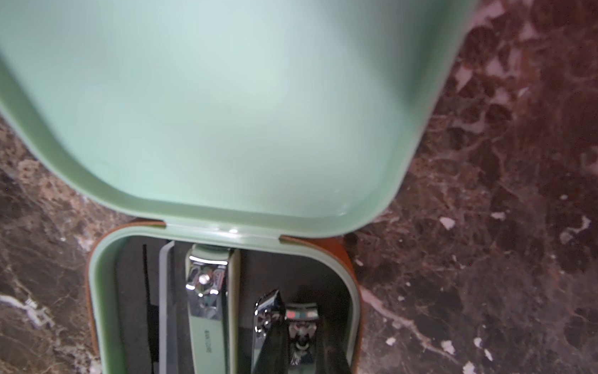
Question: Tell me: the small clipper at (301,325) or point (551,368), which is nearer the camera?
Answer: the small clipper at (301,325)

Question: Tell me: point (554,69) or point (368,342), which is nearer the camera?
Answer: point (554,69)

Question: What is the direct line distance between point (522,10) and point (432,132)?
Answer: ~5 cm

Question: What distance is the large clipper at (211,332) from the camera at?
Answer: ~10 cm

